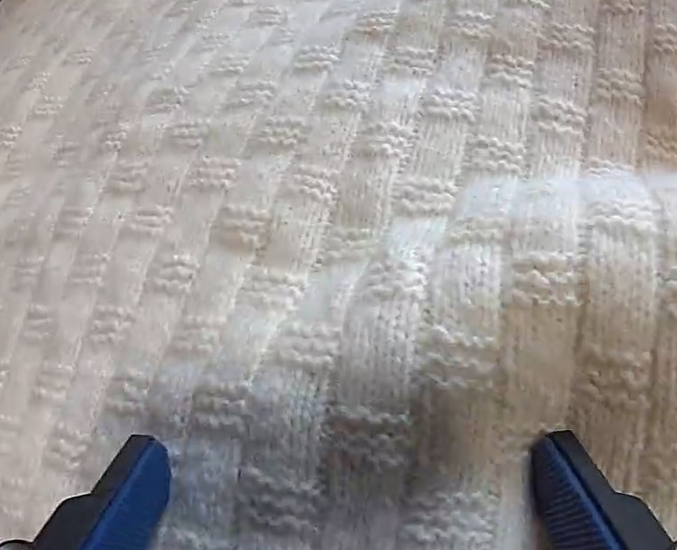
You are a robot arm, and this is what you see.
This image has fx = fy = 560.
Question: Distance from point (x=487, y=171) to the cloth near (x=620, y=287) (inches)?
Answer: Somewhere around 2.0 inches.

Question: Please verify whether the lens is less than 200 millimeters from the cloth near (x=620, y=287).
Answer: yes

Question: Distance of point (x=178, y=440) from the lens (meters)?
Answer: About 0.119 meters.

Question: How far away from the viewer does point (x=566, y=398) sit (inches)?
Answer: 3.9 inches from the camera.

